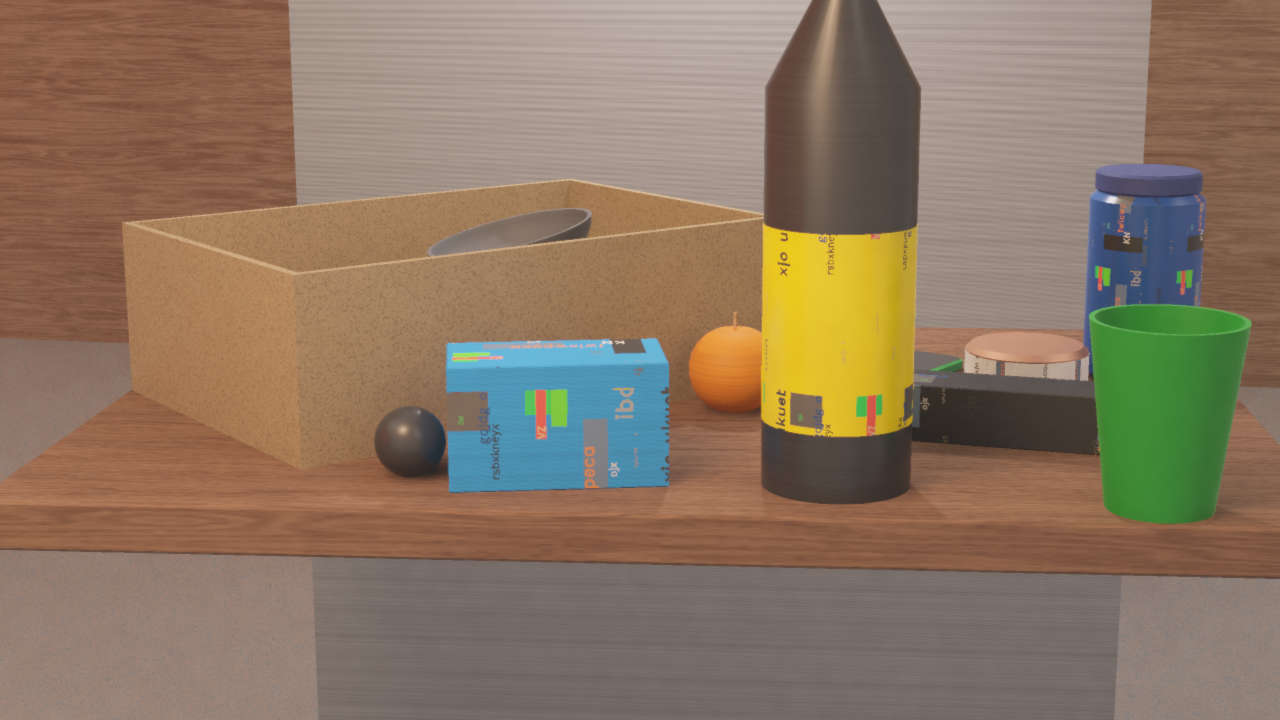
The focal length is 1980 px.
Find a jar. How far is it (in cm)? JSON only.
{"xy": [1144, 238], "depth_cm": 137.7}
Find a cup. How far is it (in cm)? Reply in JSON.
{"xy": [1165, 406], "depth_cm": 106.9}
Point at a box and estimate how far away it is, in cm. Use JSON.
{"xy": [557, 415], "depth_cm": 114.8}
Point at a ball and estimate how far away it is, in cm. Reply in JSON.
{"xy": [410, 441], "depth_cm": 116.3}
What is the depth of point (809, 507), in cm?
112.3
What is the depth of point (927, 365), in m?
1.438
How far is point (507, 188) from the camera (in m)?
1.559
